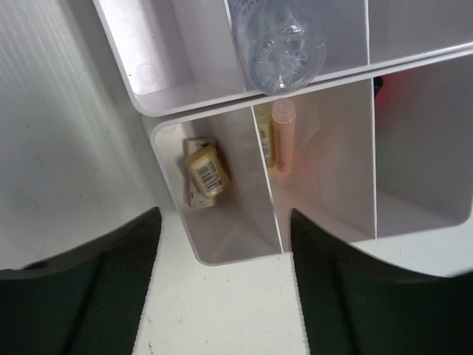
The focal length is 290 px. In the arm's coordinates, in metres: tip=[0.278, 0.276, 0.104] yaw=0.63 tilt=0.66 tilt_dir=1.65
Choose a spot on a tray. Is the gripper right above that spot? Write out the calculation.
Tray: pixel (270, 207)
Where the gripper would land: (189, 172)
Gap right in the picture ≈ 0.030 m
Gap up in the picture ≈ -0.002 m
Picture right, in the arm's axes = (cos(yaw), sin(yaw)) = (cos(0.63), sin(0.63)) = (0.808, 0.589)
Picture up, in the arm's axes = (-sin(yaw), cos(yaw)) = (-0.589, 0.808)
Move = gap right × picture right + gap up × picture up = 0.030 × (0.808, 0.589) + (-0.002) × (-0.589, 0.808) = (0.025, 0.016) m
Goal = tip + move = (0.278, 0.276) + (0.025, 0.016) = (0.303, 0.292) m
Distance to move = √(0.025² + 0.016²) = 0.030 m
Lined up (within 0.02 m)? 0.030 ≥ 0.02, so no
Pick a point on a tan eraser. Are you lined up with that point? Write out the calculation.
Tan eraser: pixel (203, 171)
Where the gripper would land: (189, 172)
Gap right in the picture ≈ 0.010 m
Gap up in the picture ≈ 0.000 m
Picture right, in the arm's axes = (cos(yaw), sin(yaw)) = (cos(0.63), sin(0.63)) = (0.808, 0.589)
Picture up, in the arm's axes = (-sin(yaw), cos(yaw)) = (-0.589, 0.808)
Move = gap right × picture right + gap up × picture up = 0.010 × (0.808, 0.589) + 0.000 × (-0.589, 0.808) = (0.008, 0.006) m
Goal = tip + move = (0.278, 0.276) + (0.008, 0.006) = (0.286, 0.282) m
Distance to move = √(0.008² + 0.006²) = 0.010 m
Lined up (within 0.02 m)? 0.010 < 0.02, so yes
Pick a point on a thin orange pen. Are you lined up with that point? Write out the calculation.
Thin orange pen: pixel (281, 137)
Where the gripper would land: (189, 172)
Gap right in the picture ≈ 0.036 m
Gap up in the picture ≈ 0.037 m
Picture right, in the arm's axes = (cos(yaw), sin(yaw)) = (cos(0.63), sin(0.63)) = (0.808, 0.589)
Picture up, in the arm's axes = (-sin(yaw), cos(yaw)) = (-0.589, 0.808)
Move = gap right × picture right + gap up × picture up = 0.036 × (0.808, 0.589) + 0.037 × (-0.589, 0.808) = (0.007, 0.051) m
Goal = tip + move = (0.278, 0.276) + (0.007, 0.051) = (0.285, 0.327) m
Distance to move = √(0.007² + 0.051²) = 0.051 m
Lined up (within 0.02 m)? 0.051 ≥ 0.02, so no
